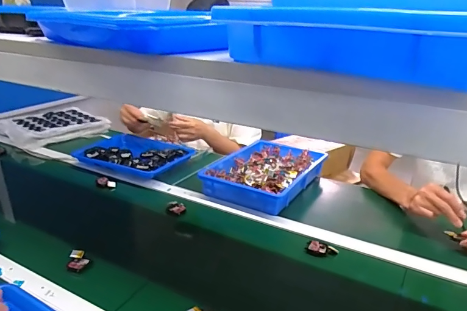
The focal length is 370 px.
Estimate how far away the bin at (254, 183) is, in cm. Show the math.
Edges: (198, 176), (325, 154)
True span ≈ 37.6 cm
Apparent span = √((325 - 198)² + (176 - 154)²) = 129 px
Depth = focal length · true span / apparent span = 370 · 37.6 / 129 = 107.8 cm
